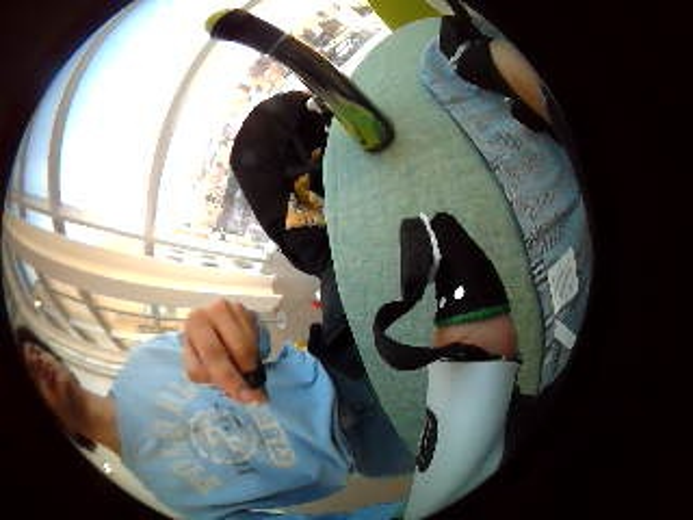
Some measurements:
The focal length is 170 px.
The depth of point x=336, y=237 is 22 cm.
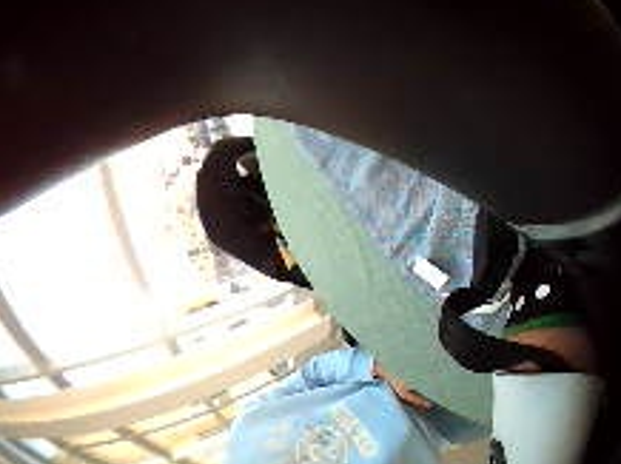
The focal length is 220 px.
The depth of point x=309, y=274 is 45 cm.
